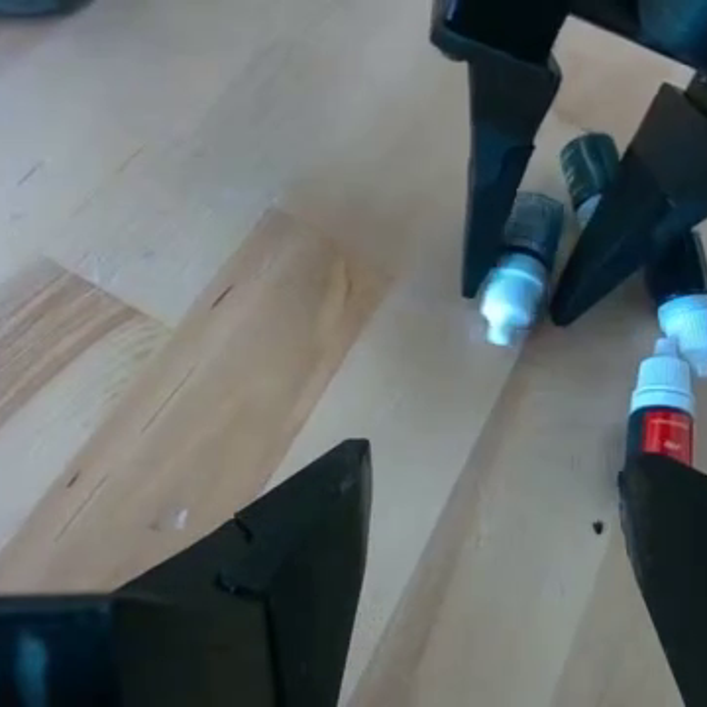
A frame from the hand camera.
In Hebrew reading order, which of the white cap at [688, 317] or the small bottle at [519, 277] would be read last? the small bottle
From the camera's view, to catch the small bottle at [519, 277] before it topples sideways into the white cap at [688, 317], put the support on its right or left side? right
